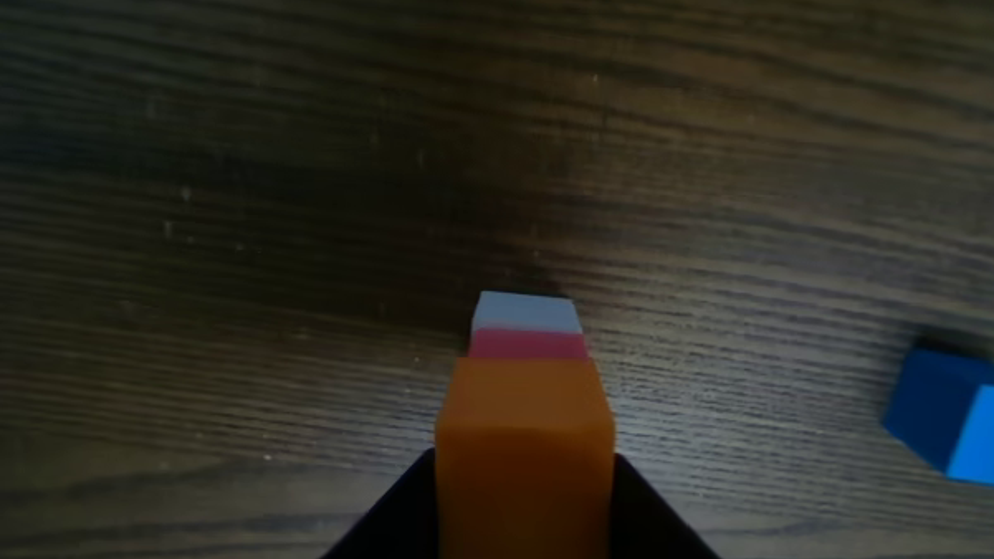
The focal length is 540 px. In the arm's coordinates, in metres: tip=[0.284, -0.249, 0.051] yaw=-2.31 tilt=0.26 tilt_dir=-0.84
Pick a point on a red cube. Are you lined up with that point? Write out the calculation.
Red cube: pixel (530, 344)
Spot straight below the gripper: (519, 482)
Gap right in the image: about 0.002 m
Gap up in the image: about 0.019 m
Image right, in the arm's axes = (cos(yaw), sin(yaw)) = (cos(-2.31), sin(-2.31)) = (-0.674, -0.739)
Image up, in the arm's axes = (-sin(yaw), cos(yaw)) = (0.739, -0.674)
Move = gap right * image right + gap up * image up = 0.002 * (-0.674, -0.739) + 0.019 * (0.739, -0.674) = (0.013, -0.014) m
Target = tip + move = (0.284, -0.249) + (0.013, -0.014) = (0.297, -0.263) m
Distance to move = sqrt(0.013^2 + (-0.014)^2) = 0.019 m
Lined up (within 0.02 m)? 0.019 < 0.02, so yes
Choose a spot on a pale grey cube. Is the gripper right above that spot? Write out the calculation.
Pale grey cube: pixel (530, 311)
Spot straight below the gripper: (519, 482)
Gap right in the image: about 0.002 m
Gap up in the image: about 0.020 m
Image right, in the arm's axes = (cos(yaw), sin(yaw)) = (cos(-2.31), sin(-2.31)) = (-0.674, -0.739)
Image up, in the arm's axes = (-sin(yaw), cos(yaw)) = (0.739, -0.674)
Move = gap right * image right + gap up * image up = 0.002 * (-0.674, -0.739) + 0.020 * (0.739, -0.674) = (0.013, -0.015) m
Target = tip + move = (0.284, -0.249) + (0.013, -0.015) = (0.297, -0.264) m
Distance to move = sqrt(0.013^2 + (-0.015)^2) = 0.01985 m
Lined up (within 0.02 m)? 0.01985 < 0.02, so yes
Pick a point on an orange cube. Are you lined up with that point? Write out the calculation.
Orange cube: pixel (525, 458)
Spot straight below the gripper: (519, 482)
Gap right in the image: about 0.000 m
Gap up in the image: about 0.012 m
Image right, in the arm's axes = (cos(yaw), sin(yaw)) = (cos(-2.31), sin(-2.31)) = (-0.674, -0.739)
Image up, in the arm's axes = (-sin(yaw), cos(yaw)) = (0.739, -0.674)
Move = gap right * image right + gap up * image up = 0.000 * (-0.674, -0.739) + 0.012 * (0.739, -0.674) = (0.009, -0.008) m
Target = tip + move = (0.284, -0.249) + (0.009, -0.008) = (0.293, -0.257) m
Distance to move = sqrt(0.009^2 + (-0.008)^2) = 0.012 m
Lined up (within 0.02 m)? 0.012 < 0.02, so yes
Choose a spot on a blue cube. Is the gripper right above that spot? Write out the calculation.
Blue cube: pixel (976, 420)
Spot straight below the gripper: (519, 482)
Gap right in the image: about 0.113 m
Gap up in the image: about -0.001 m
Image right, in the arm's axes = (cos(yaw), sin(yaw)) = (cos(-2.31), sin(-2.31)) = (-0.674, -0.739)
Image up, in the arm's axes = (-sin(yaw), cos(yaw)) = (0.739, -0.674)
Move = gap right * image right + gap up * image up = 0.113 * (-0.674, -0.739) + (-0.001) * (0.739, -0.674) = (-0.077, -0.083) m
Target = tip + move = (0.284, -0.249) + (-0.077, -0.083) = (0.207, -0.332) m
Distance to move = sqrt((-0.077)^2 + (-0.083)^2) = 0.113 m
Lined up (within 0.02 m)? 0.113 >= 0.02, so no
